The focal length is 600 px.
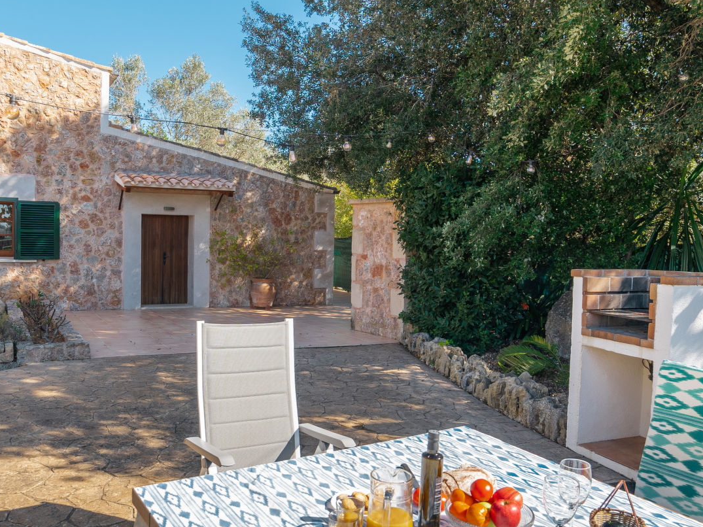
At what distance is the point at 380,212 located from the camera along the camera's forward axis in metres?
8.44

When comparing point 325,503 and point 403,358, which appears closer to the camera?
point 325,503

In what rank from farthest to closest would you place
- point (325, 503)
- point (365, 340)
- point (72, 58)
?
point (72, 58)
point (365, 340)
point (325, 503)

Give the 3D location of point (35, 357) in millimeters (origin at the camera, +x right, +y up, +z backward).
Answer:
(-3407, -1008, -6405)

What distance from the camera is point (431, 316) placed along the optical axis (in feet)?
23.5

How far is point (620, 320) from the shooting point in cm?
437

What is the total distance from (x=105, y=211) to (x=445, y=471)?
10056 mm

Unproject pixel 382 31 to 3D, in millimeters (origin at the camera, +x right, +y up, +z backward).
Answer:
(358, 2737, -7116)

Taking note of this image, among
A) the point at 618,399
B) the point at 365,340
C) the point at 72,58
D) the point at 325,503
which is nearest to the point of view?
the point at 325,503

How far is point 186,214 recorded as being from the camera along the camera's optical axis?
11359 millimetres

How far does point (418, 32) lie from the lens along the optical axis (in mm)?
6417

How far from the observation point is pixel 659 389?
2128mm

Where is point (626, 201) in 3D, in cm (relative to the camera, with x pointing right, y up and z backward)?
(272, 62, -611)

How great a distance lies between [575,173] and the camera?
622cm

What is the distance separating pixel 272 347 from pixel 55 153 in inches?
358

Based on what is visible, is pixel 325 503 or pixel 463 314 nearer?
pixel 325 503

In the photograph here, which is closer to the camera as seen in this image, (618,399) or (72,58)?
(618,399)

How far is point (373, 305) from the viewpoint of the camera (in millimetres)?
8627

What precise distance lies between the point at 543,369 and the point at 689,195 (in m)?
2.09

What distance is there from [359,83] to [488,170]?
2106 mm

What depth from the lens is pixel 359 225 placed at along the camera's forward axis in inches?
353

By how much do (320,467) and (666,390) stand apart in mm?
1222

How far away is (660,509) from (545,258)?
499 centimetres
